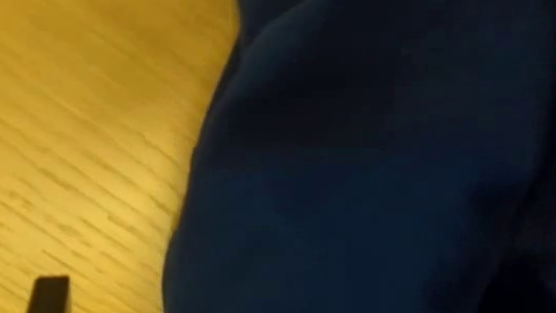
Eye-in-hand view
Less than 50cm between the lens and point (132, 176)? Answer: Yes
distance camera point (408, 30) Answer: 18.7cm
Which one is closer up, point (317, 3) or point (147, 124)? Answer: Point (317, 3)
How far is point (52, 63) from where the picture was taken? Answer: 21.5cm
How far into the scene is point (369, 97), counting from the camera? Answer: 18.9cm
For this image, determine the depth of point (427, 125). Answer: 18.9cm
